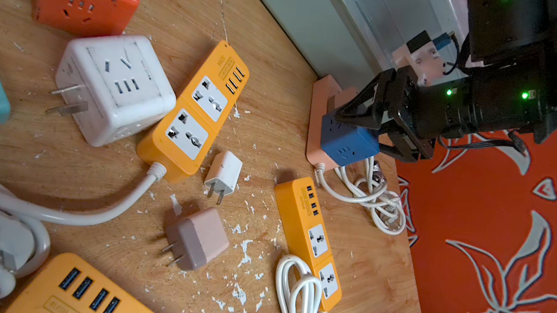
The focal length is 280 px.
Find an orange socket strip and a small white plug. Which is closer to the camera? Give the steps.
Orange socket strip: pixel (72, 306), depth ≈ 16.9 cm
Small white plug: pixel (224, 170), depth ≈ 28.1 cm
Depths: 16.9 < 28.1
Closer: orange socket strip
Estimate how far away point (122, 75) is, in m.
0.191
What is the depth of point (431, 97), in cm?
31.8
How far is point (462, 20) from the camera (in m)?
0.371
